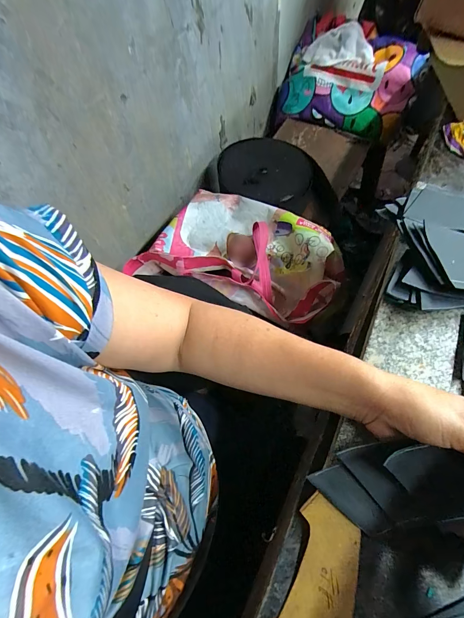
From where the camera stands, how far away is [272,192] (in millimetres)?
712

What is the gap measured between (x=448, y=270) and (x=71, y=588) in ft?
1.348

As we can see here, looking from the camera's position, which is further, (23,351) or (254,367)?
(254,367)

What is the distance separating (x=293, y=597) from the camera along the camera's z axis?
0.190 metres

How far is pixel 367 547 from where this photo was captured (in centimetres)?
20.7

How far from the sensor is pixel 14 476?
159 mm

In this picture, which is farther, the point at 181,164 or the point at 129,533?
the point at 181,164

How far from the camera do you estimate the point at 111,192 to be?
23.44 inches

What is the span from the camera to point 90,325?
22.0 centimetres

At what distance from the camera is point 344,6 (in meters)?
1.242

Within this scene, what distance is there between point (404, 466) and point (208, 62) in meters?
0.817

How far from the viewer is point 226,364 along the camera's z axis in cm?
29.1

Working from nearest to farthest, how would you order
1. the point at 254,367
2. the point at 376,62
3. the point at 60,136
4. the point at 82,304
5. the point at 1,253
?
1. the point at 1,253
2. the point at 82,304
3. the point at 254,367
4. the point at 60,136
5. the point at 376,62

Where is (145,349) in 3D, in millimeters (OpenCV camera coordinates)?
(-79, 44, 274)

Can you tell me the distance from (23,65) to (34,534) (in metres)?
0.511

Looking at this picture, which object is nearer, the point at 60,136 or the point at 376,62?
the point at 60,136

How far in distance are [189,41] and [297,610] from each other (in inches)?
34.50

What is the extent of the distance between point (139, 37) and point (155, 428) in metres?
0.589

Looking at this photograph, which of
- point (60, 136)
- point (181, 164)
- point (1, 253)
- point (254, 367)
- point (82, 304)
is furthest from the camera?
point (181, 164)

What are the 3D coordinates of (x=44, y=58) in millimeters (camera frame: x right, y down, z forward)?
(-225, -295, 439)

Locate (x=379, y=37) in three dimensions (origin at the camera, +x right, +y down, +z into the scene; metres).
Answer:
(0.413, -0.712, 0.876)

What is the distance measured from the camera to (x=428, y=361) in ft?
0.885

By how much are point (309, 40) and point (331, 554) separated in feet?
4.131
